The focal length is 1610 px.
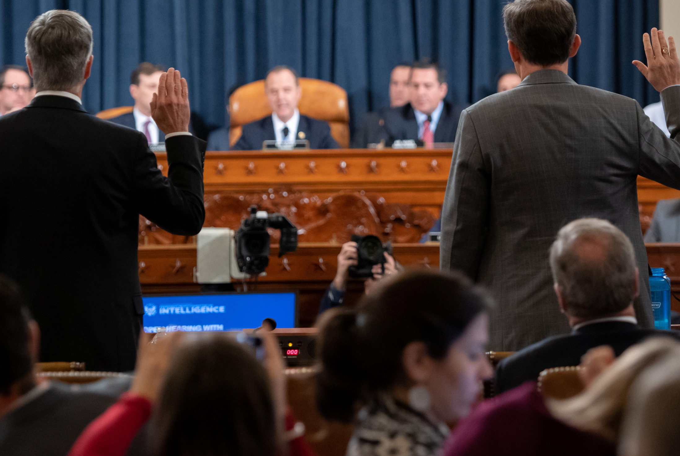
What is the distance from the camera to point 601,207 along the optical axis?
13.0 feet

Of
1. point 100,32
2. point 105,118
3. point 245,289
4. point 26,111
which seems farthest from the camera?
point 100,32

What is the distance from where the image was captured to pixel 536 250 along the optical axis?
154 inches

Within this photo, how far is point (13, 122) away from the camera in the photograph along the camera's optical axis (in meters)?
3.73

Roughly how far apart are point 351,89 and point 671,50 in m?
10.9

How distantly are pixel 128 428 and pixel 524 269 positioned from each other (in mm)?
2027

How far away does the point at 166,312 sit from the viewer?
580cm

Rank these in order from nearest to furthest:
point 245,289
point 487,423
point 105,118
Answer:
point 487,423
point 245,289
point 105,118

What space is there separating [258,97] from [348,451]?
443 inches

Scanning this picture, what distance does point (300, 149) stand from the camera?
9112 millimetres

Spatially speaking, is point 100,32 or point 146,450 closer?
point 146,450

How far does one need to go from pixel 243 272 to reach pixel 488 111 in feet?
7.17

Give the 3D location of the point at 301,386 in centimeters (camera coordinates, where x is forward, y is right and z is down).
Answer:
(282, -7, 28)

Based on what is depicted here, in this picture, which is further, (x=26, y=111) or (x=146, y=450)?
(x=26, y=111)

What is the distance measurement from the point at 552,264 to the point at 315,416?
2.01 ft

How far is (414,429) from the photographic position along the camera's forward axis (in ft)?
7.17

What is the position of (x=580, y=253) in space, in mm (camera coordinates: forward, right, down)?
(3090, 460, 48)

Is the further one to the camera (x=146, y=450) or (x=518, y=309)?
(x=518, y=309)

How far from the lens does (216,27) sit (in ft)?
50.7

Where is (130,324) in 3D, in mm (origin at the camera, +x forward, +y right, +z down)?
(3772, -490, 225)

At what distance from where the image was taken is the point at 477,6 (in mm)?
14931

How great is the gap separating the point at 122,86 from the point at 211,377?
44.7 ft

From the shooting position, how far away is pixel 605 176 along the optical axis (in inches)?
156
